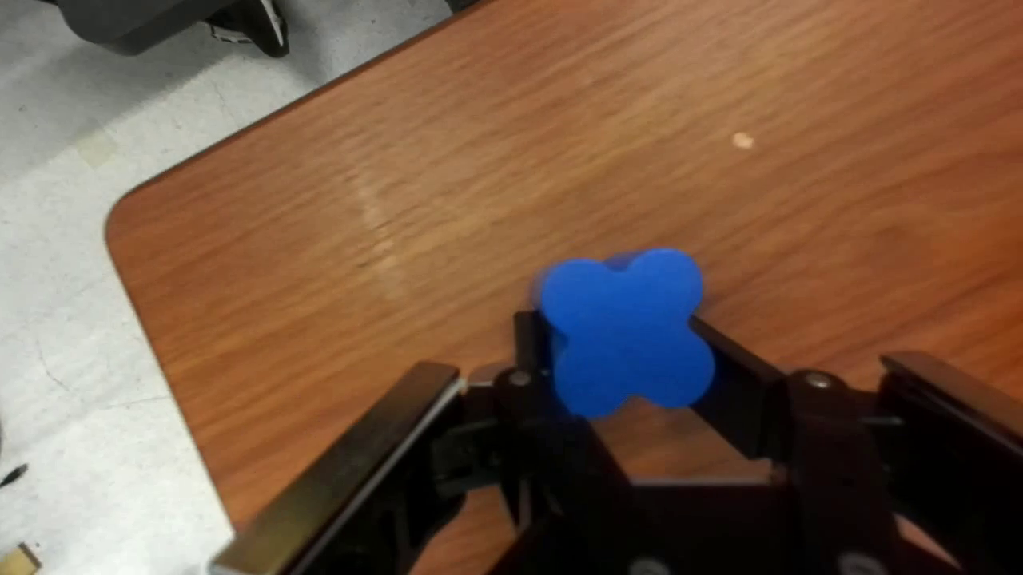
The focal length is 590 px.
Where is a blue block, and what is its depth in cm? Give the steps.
Position in the image: (616, 304)
Endpoints: (551, 343), (687, 325)
Apparent size = sqrt((687 - 551)**2 + (343 - 325)**2) = 137 px
True size ~ 3.2 cm
Distance = focal length * true size / apparent size = 590 * 3.2 / 137 = 13.8 cm
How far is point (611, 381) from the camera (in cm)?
13.8
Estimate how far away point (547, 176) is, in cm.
18.0
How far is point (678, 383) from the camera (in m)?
0.138
